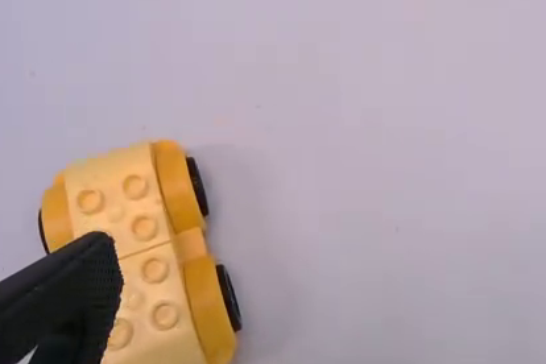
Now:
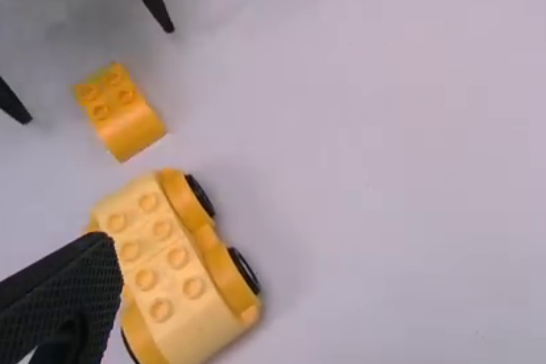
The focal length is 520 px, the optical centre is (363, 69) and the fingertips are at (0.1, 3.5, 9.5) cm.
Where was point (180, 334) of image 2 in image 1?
out of view
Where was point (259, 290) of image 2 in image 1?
[239, 327]
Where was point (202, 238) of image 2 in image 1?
[187, 243]
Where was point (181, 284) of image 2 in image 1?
[150, 307]
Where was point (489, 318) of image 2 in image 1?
out of view
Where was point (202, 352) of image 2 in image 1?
out of view
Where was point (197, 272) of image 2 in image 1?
[174, 296]
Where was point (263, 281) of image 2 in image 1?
[246, 314]
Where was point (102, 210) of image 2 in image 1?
[74, 177]
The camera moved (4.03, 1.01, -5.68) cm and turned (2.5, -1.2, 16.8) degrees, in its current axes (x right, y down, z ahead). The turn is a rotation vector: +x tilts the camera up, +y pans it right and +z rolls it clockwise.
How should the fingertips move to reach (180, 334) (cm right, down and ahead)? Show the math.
In image 1: out of view, so can't triangulate
Estimated depth ≈ 22.8 cm
Right of the camera ≈ -8.1 cm
Down from the camera ≈ 11.8 cm
Offset = (right, down, depth) − fingertips = (-8.1, 11.8, 22.8) − (0.1, 3.5, 9.5) = (-8.2, 8.3, 13.3) cm
Between the fingers? no
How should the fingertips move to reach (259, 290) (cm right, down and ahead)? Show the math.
In image 1: (239, 327)
Lens distortion: small
Corrected for the turn = (239, 327) rotated by (-2.5, 1.2, -16.8) degrees = (332, 379)
Shift in y = 379 − 290 = 89 px
Pixels from centre = 379 − 69 = 310 px
Depth = (focal length × move down − pixels from centre × move ahead) / shift = (520 × 1.01 − 310 × (-5.68)) / 89 = (525.2 − (-1760.8)) / 89 = 2286 / 89 = 25.7 cm
Right of the camera = (x − centre x) × depth / focal length = (259 − 363) × 25.7 / 520 = -5.1 cm
Down from the camera = (y − centre y) × depth / focal length = (290 − 69) × 25.7 / 520 = 10.9 cm
Offset = (right, down, depth) − fingertips = (-5.1, 10.9, 25.7) − (0.1, 3.5, 9.5) = (-5.2, 7.4, 16.2) cm
Between the fingers? no
